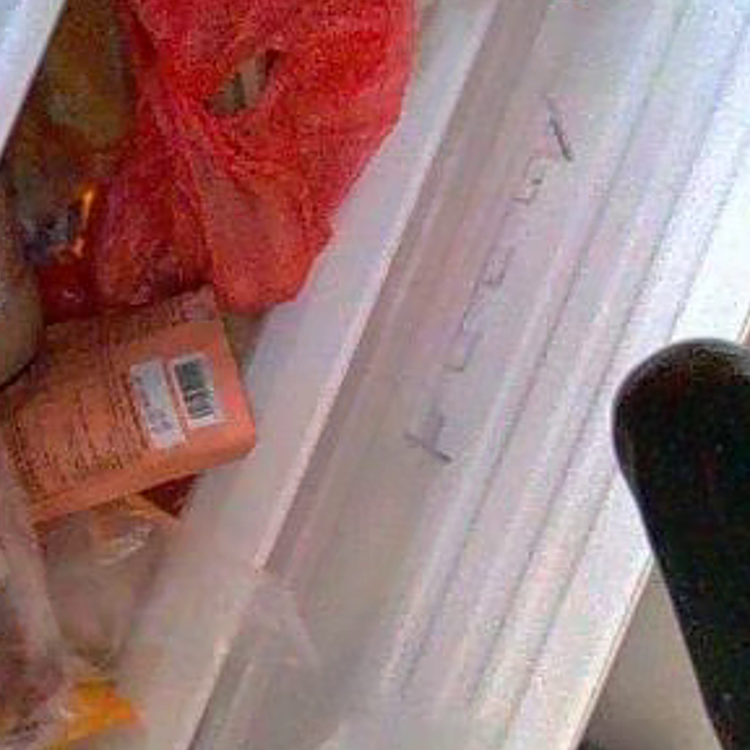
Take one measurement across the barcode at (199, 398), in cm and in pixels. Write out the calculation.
True size: about 2.2 cm
Endpoints: (186, 357), (209, 426)
Size in pixels = sqrt((209 - 186)^2 + (426 - 357)^2) = 73 px
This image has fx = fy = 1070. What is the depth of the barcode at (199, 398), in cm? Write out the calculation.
Distance = focal length * true size / size in pixels = 1070 * 2.2 / 73 = 32.2 cm
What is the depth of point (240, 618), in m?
0.353
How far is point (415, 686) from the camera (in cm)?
57.2
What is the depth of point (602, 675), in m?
0.549
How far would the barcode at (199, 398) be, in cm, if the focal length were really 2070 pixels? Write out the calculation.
Distance = focal length * true size / size in pixels = 2070 * 2.2 / 73 = 62.4 cm
